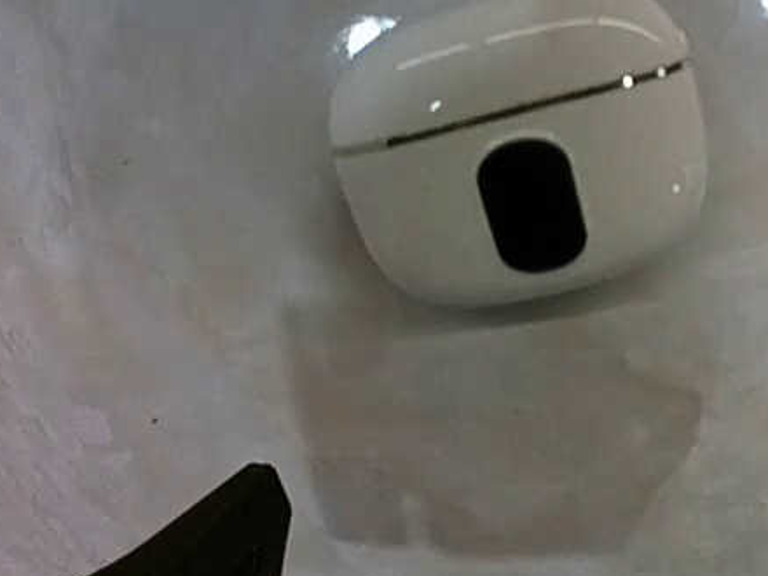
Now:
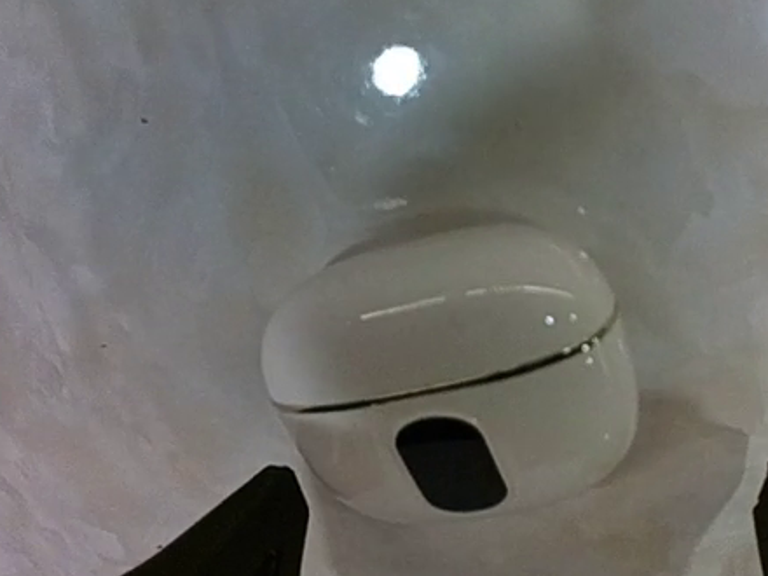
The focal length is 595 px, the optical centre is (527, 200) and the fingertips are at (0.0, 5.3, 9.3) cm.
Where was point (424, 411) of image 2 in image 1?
[513, 133]
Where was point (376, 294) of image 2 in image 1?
[458, 33]
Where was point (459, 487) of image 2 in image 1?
[537, 236]
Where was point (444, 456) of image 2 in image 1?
[526, 193]
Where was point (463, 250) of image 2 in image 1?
out of view
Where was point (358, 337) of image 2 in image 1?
[443, 68]
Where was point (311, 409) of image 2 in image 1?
[389, 142]
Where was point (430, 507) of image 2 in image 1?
[501, 266]
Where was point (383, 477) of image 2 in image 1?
[456, 228]
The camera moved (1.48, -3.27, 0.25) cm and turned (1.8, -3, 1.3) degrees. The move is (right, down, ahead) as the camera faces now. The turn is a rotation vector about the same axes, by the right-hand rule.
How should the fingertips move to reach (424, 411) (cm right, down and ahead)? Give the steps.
In image 1: (513, 133)
Lens distortion: small
Corrected for the turn = (513, 133) rotated by (-1.8, 3, -1.3) degrees = (543, 152)
Shift in y = 152 - 411 = -259 px
Pixels from centre = 152 - 200 = -48 px
Depth = (focal length * move down - pixels from centre * move ahead) / shift = (595 * (-3.27) - (-48) * 0.25) / (-259) = (-1945.65 - (-12)) / (-259) = -1933.65 / (-259) = 7.5 cm
Right of the camera ≈ -1.4 cm
Down from the camera ≈ 2.8 cm
From the fingertips = (right, down, depth) - fingertips = (-1.4, 2.8, 7.5) - (0.0, 5.3, 9.3) = (-1.4, -2.5, -1.8) cm
Between the fingers? no
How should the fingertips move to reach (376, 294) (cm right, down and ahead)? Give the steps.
In image 1: (458, 33)
Lens distortion: small
Corrected for the turn = (458, 33) rotated by (-1.8, 3, -1.3) degrees = (486, 55)
Shift in y = 55 - 294 = -239 px
Pixels from centre = 55 - 200 = -145 px
Depth = (focal length * move down - pixels from centre * move ahead) / shift = (595 * (-3.27) - (-145) * 0.25) / (-239) = (-1945.65 - (-36.25)) / (-239) = -1909.4 / (-239) = 8.0 cm
Right of the camera = (x - centre x) * depth / focal length = (376 - 527) * 8.0 / 595 = -2.0 cm
Down from the camera = (y - centre y) * depth / focal length = (294 - 200) * 8.0 / 595 = 1.3 cm
From the fingertips = (right, down, depth) - fingertips = (-2.0, 1.3, 8.0) - (0.0, 5.3, 9.3) = (-2.0, -4.0, -1.3) cm
Between the fingers? no
